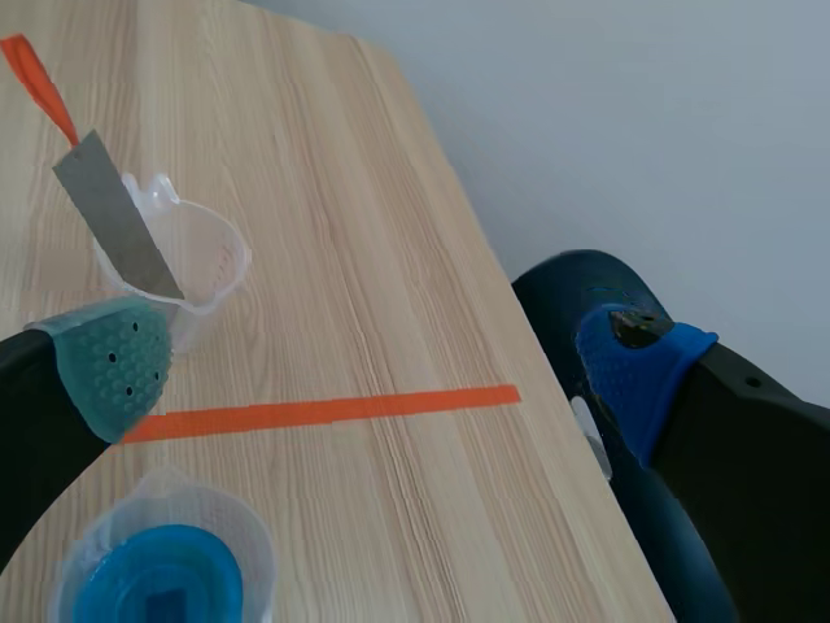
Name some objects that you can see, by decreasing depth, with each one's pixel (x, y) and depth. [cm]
clear plastic measuring cup: [208, 257], 39.5 cm
orange tape strip: [179, 425], 35.5 cm
metal spatula: [91, 179], 30.3 cm
clear plastic measuring cup: [178, 548], 29.2 cm

